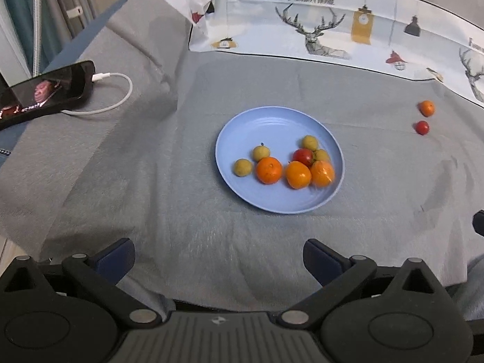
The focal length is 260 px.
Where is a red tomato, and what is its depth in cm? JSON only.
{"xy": [302, 155], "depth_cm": 36.9}
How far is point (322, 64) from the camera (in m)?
0.54
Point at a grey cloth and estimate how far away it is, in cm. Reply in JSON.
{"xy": [134, 170], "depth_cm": 31.8}
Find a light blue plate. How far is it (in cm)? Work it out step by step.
Pixel: (281, 128)
Edge pixels: (217, 139), (342, 180)
Span in pixels = sqrt((342 - 217)**2 + (180 - 139)**2) = 132 px
True span ~ 19.6 cm
Distance = focal length * true span / span in pixels = 260 * 19.6 / 132 = 38.6 cm
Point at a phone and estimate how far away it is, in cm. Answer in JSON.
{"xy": [56, 90], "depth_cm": 25.1}
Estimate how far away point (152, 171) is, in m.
0.36
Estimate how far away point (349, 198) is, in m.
0.36
